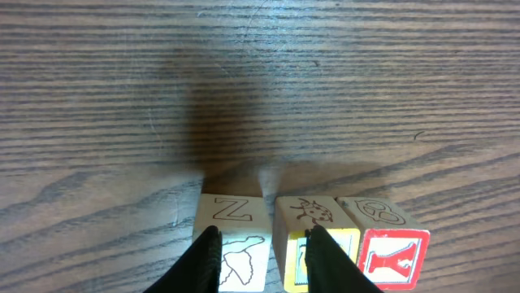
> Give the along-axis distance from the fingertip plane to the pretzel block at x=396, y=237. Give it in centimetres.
roughly 1.0 cm
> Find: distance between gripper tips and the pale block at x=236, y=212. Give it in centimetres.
roughly 2.0 cm
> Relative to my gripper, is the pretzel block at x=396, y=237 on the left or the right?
right
